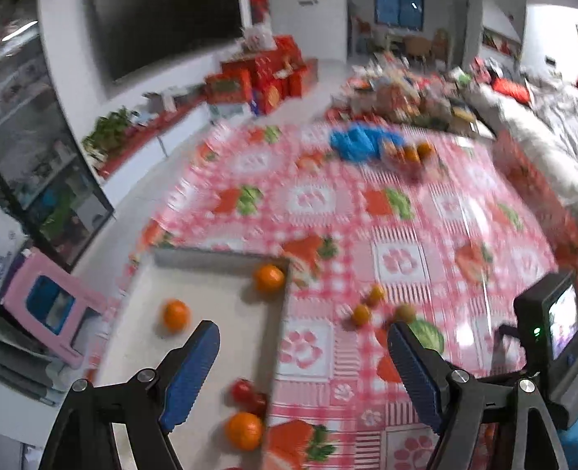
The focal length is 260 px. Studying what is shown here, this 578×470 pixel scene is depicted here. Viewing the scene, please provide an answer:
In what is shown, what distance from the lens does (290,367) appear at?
0.803 ft

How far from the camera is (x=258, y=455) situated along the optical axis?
17.7cm

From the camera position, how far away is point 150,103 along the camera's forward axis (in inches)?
62.05

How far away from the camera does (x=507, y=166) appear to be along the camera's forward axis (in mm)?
460

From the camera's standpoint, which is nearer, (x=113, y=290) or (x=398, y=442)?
(x=398, y=442)

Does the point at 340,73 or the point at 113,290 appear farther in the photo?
the point at 340,73

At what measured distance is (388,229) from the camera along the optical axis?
1.190ft

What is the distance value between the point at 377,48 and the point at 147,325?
5.754 meters

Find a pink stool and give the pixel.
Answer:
(48,307)

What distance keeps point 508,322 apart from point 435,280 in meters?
0.130

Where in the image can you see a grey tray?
[273, 336]

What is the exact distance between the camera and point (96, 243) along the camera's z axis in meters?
1.187

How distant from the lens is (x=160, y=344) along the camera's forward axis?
0.864 ft

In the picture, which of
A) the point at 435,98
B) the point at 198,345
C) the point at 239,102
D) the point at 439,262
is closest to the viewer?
the point at 198,345

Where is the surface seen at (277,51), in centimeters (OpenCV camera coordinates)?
(-14.1, -187.9, 213.0)

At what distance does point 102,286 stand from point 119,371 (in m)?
1.044

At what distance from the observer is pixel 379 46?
3.938 m

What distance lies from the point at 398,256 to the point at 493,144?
1.819 ft

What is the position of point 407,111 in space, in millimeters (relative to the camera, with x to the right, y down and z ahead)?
(502, -546, 930)
